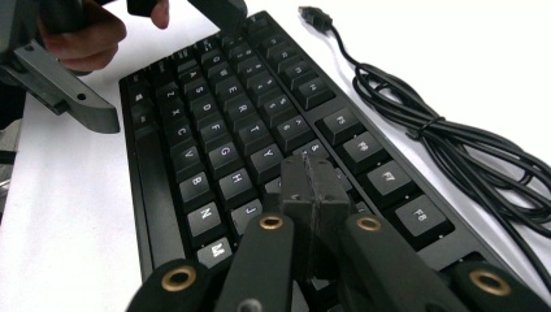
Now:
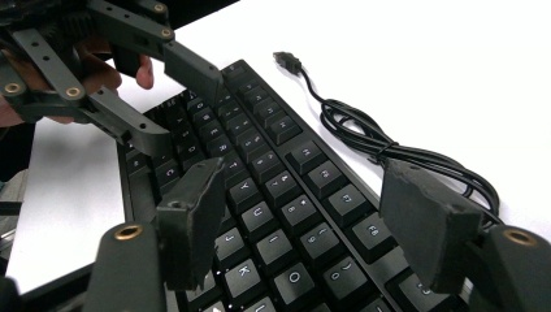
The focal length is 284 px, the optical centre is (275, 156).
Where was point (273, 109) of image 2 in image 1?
[302, 69]
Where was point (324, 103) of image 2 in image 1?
[358, 66]
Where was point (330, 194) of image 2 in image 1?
[368, 170]
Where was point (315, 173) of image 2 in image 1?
[351, 145]
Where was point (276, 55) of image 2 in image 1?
[302, 9]
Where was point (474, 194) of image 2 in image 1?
[533, 181]
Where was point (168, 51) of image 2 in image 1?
moved
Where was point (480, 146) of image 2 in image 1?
[537, 128]
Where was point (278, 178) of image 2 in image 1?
[308, 147]
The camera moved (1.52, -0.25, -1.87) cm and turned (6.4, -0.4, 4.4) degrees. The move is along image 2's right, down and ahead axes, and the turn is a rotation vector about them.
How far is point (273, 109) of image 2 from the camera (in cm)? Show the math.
Same point in image 1: (302, 69)
Lens distortion: small
Corrected for the turn = (302, 69) rotated by (-6.4, 0.4, -4.4) degrees = (298, 101)
Shift in x = 298 − 273 = 25 px
Pixels from centre = 298 − 275 = 23 px
Depth = (focal length × move right − pixels from centre × move ahead) / shift = (284 × 1.52 − 23 × (-1.87)) / 25 = (431.68 − (-43.01)) / 25 = 474.69 / 25 = 19.0 cm
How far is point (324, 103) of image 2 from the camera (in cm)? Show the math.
Same point in image 1: (358, 66)
Lens distortion: small
Corrected for the turn = (358, 66) rotated by (-6.4, 0.4, -4.4) degrees = (352, 94)
Shift in x = 352 − 324 = 28 px
Pixels from centre = 352 − 275 = 77 px
Depth = (focal length × move right − pixels from centre × move ahead) / shift = (284 × 1.52 − 77 × (-1.87)) / 28 = (431.68 − (-143.99)) / 28 = 575.67 / 28 = 20.6 cm
